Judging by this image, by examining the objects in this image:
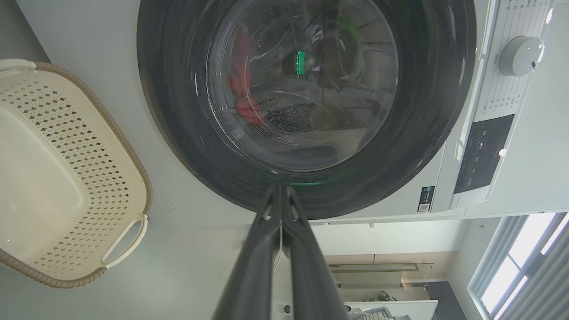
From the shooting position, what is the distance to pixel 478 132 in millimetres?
338

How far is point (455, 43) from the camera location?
26.0cm

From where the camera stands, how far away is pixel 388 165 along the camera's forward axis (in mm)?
350

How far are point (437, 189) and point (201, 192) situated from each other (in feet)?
1.500

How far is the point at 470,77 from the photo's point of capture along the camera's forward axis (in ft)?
0.884

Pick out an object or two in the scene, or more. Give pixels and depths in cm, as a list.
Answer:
- door [178,110]: 33.6 cm

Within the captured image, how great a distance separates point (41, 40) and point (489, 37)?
0.672m

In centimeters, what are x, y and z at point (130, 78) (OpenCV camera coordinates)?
(-24.8, -12.3, 35.2)

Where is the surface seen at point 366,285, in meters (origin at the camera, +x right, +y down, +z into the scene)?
(1.358, 2.149, 3.523)

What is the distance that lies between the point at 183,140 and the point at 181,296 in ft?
1.923

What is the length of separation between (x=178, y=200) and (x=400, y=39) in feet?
1.644

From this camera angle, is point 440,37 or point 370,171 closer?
point 440,37

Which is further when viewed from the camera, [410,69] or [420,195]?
[420,195]

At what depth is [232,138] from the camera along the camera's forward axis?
378mm

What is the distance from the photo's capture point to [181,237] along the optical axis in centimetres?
70.6

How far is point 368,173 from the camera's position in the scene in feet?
1.186

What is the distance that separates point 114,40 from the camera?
327 millimetres
